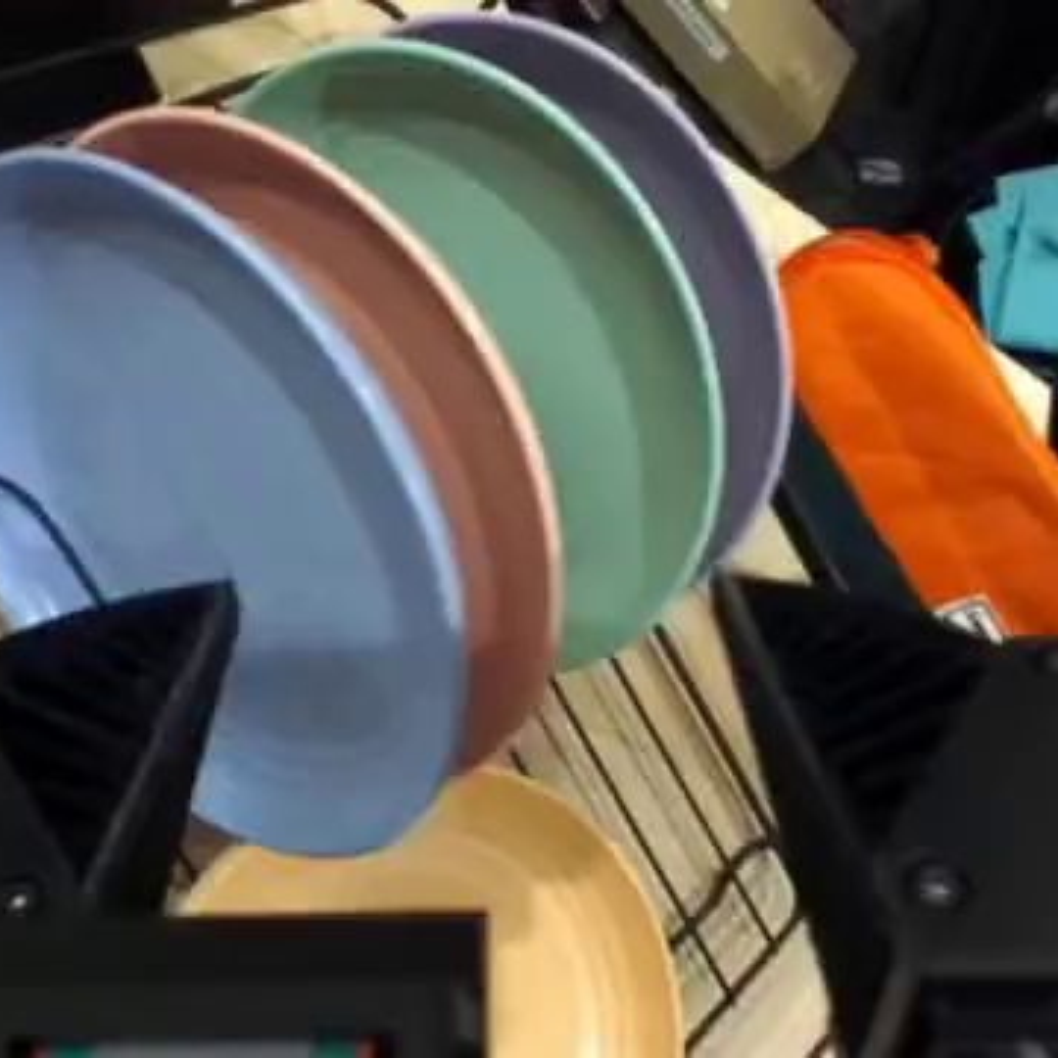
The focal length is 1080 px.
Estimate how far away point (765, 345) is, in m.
0.251
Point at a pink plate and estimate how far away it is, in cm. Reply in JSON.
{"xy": [389, 324], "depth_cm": 23.4}
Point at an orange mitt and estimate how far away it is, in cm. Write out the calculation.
Pixel: (980, 442)
Edges: (876, 530), (1036, 426)
Apparent size = √((1036 - 876)² + (530 - 426)²) = 191 px
Physical size ≈ 7.5 cm
Depth = focal length · physical size / apparent size = 1080 · 7.5 / 191 = 42.4 cm
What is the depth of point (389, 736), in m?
0.232
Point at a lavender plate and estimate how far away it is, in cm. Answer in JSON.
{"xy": [703, 239], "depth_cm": 25.1}
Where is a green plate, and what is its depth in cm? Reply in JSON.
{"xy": [536, 295], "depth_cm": 26.9}
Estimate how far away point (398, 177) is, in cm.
27.8
